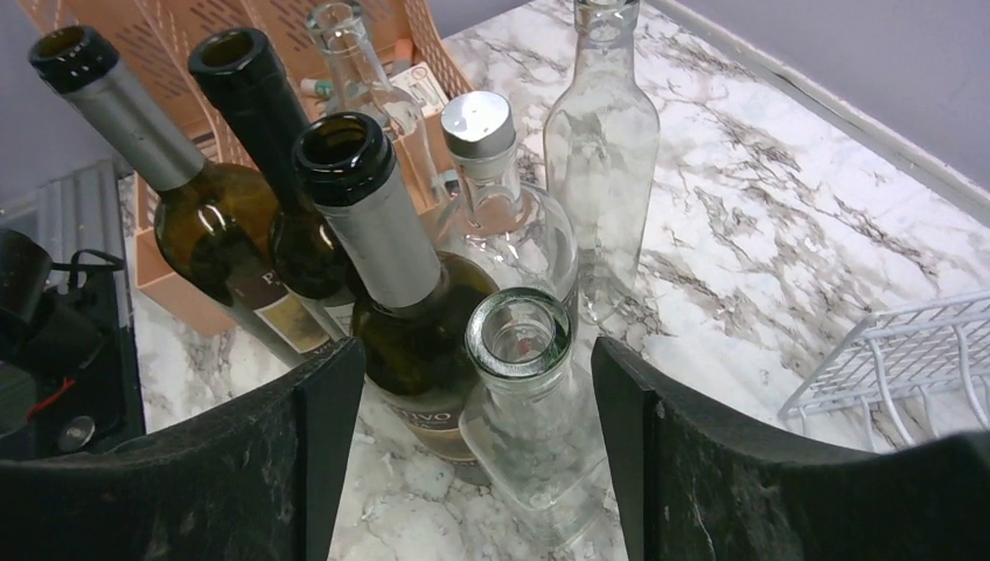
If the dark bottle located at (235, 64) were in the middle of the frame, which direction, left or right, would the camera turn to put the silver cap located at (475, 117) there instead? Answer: right
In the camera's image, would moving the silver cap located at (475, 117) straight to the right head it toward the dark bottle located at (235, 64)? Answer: no
